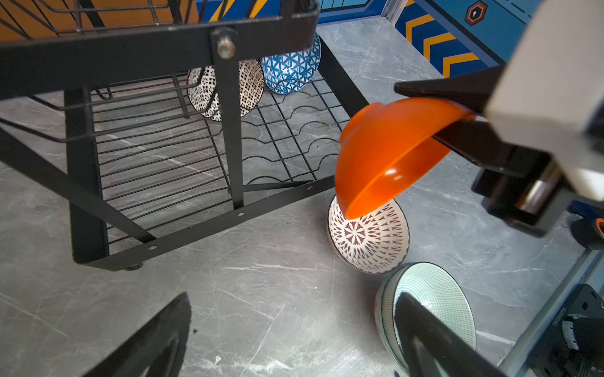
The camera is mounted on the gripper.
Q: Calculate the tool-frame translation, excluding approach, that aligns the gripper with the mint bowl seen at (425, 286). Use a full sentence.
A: In gripper coordinates, pointing the fingers straight at the mint bowl seen at (425, 286) calls for a shift of 175 mm to the right and 150 mm down.
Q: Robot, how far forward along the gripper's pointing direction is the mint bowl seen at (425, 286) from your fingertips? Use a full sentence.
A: Along where the gripper points, the separation between its tips and the mint bowl seen at (425, 286) is 129 mm.
